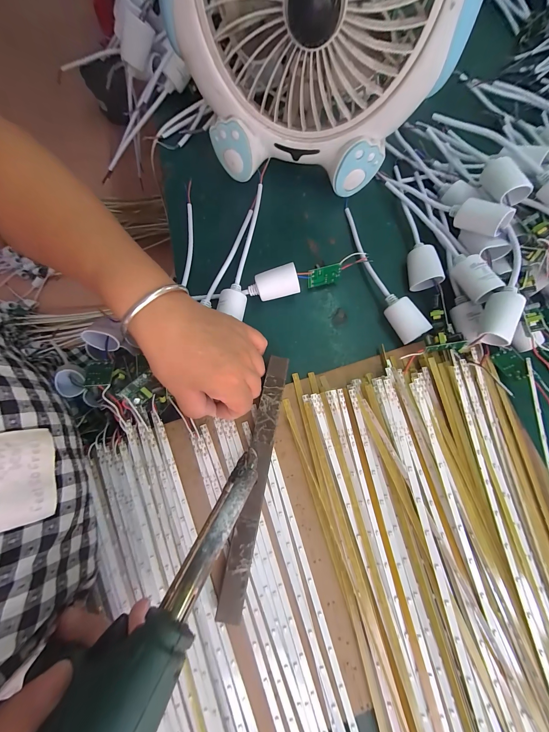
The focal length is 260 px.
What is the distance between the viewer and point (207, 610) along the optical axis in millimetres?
214

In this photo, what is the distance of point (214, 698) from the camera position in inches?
7.85

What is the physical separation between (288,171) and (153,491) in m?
0.389

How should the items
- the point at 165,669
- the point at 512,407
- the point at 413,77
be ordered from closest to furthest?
the point at 165,669 < the point at 413,77 < the point at 512,407

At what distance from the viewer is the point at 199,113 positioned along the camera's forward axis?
1.136ft

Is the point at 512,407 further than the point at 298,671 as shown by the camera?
Yes

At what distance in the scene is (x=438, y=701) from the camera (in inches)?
7.78

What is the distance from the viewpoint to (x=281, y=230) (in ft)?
1.031

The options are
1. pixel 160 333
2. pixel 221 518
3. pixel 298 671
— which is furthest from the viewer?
pixel 298 671

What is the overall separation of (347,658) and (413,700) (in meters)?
0.050

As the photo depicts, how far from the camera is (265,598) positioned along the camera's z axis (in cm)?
22.0

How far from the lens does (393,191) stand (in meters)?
0.316

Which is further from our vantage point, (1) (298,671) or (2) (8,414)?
(1) (298,671)

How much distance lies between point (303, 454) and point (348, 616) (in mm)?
135

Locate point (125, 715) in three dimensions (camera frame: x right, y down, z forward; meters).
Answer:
(-0.061, 0.142, 0.106)

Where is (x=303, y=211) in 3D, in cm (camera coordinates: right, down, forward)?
(3.7, -19.0, 32.1)

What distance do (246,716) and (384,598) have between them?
5.35 inches

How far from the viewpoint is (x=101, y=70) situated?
1.163 metres

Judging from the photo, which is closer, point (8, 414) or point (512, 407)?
point (8, 414)

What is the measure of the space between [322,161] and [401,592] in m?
0.440

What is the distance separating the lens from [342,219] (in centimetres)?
32.1

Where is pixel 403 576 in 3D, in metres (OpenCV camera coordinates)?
(0.109, 0.178, 0.219)

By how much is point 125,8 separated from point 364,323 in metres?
0.482
